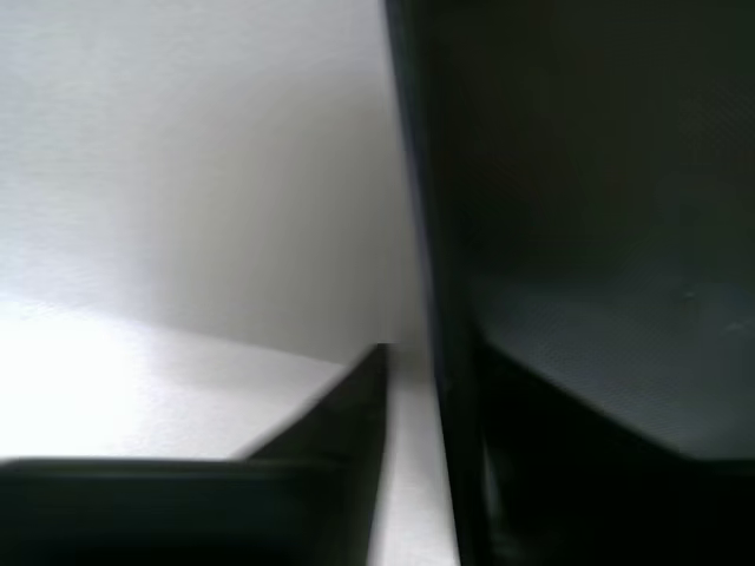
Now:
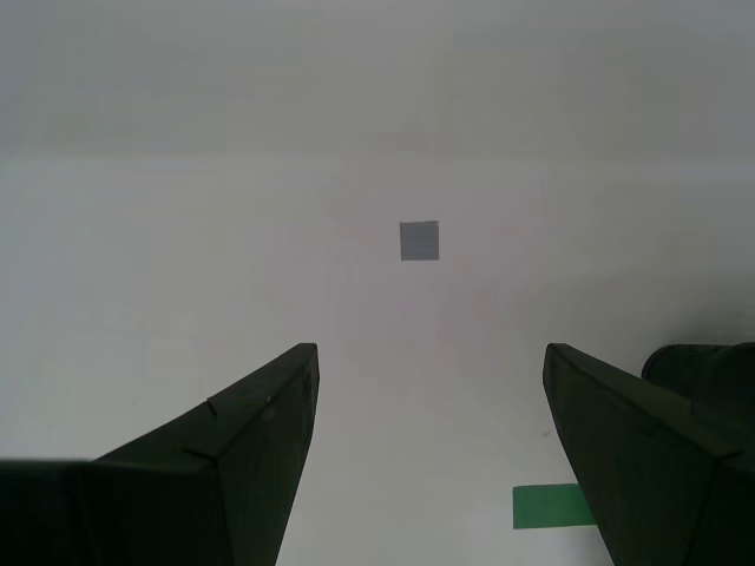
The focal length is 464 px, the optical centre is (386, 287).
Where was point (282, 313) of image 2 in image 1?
out of view
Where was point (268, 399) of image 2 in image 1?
on the gripper
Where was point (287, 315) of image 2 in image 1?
out of view
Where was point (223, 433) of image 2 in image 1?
on the gripper
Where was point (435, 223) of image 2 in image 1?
out of view
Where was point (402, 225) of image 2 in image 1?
out of view
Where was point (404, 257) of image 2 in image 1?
out of view
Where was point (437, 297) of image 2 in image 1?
out of view
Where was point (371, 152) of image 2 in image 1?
out of view
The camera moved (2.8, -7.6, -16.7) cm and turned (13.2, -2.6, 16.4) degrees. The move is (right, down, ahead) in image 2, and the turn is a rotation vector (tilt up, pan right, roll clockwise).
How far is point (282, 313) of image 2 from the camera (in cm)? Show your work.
Match in image 1: out of view, so can't triangulate
Depth by eye ≈ 27.7 cm
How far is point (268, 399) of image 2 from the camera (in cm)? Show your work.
Match in image 1: it moves with the camera, so can't triangulate
Depth by eye ≈ 7.4 cm
